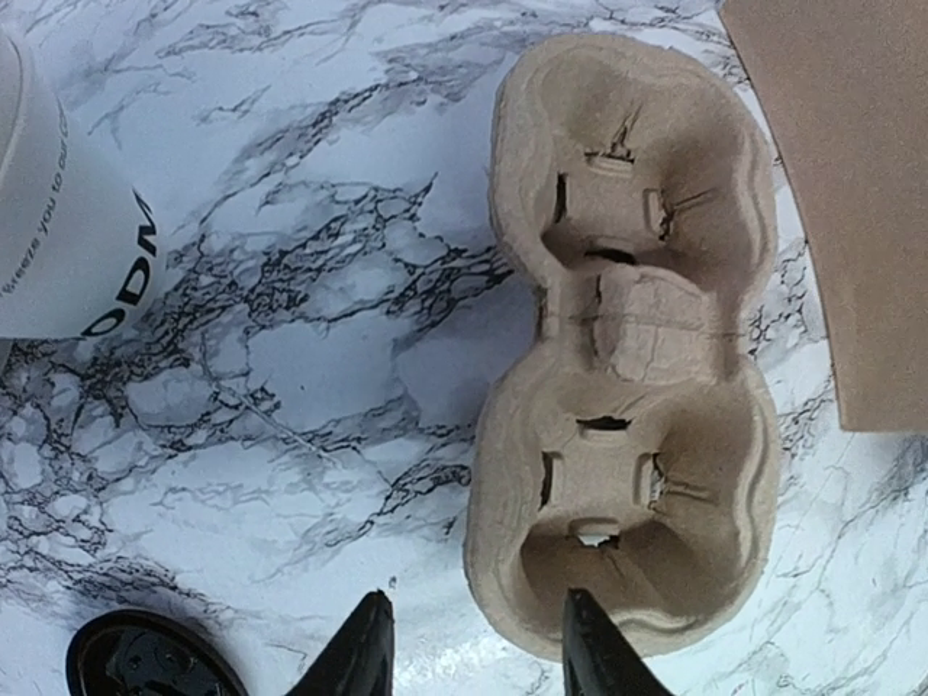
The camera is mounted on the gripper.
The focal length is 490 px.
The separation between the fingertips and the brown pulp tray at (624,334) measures 8.3 cm.
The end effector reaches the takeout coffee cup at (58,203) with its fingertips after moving 11.0 cm left, 8.5 cm up and 3.8 cm forward.
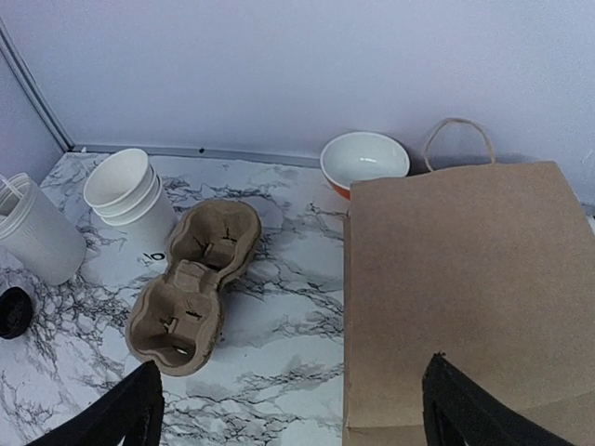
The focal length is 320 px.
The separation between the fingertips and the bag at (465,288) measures 19.1 cm.
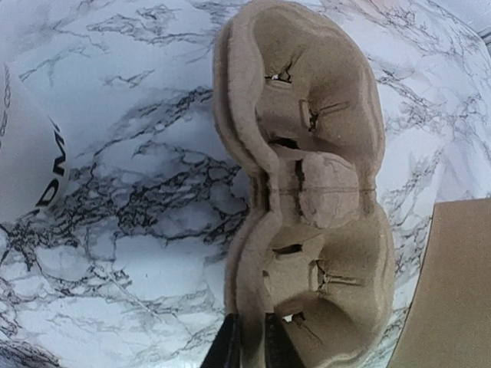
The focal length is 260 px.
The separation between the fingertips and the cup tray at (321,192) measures 6.2 cm.
